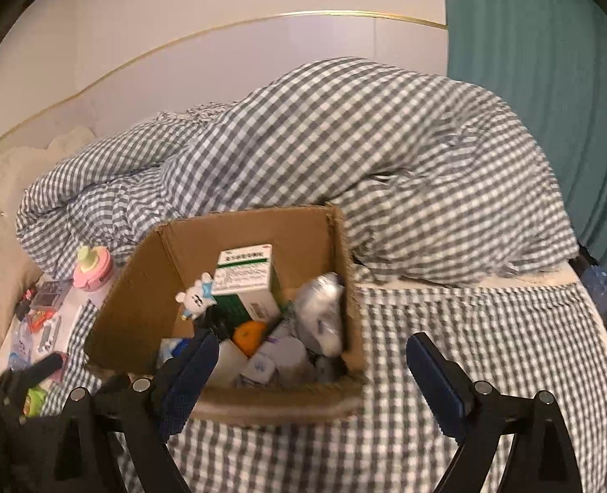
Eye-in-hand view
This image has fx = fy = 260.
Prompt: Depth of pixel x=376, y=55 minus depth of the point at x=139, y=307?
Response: The gap is 554 mm.

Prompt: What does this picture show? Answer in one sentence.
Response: It shows a cardboard box of mixed small items on a bed with checked bedding, with black gripper fingers in the foreground.

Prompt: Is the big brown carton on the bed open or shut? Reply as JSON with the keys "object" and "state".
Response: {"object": "big brown carton", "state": "open"}

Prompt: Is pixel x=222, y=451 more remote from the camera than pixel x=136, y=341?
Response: no

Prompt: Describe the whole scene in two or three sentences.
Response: A brown cardboard box filled with assorted small items sits on a bed with black-and-white checked bedding, and a matching duvet is bunched up behind it. Dark gripper fingers reach in from the bottom of the view, and a pink-lidded container and other small things lie to the left. A pale headboard and a blue-green curtain are in the background.

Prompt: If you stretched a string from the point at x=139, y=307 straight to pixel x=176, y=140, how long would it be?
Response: Straight line: 359 mm.

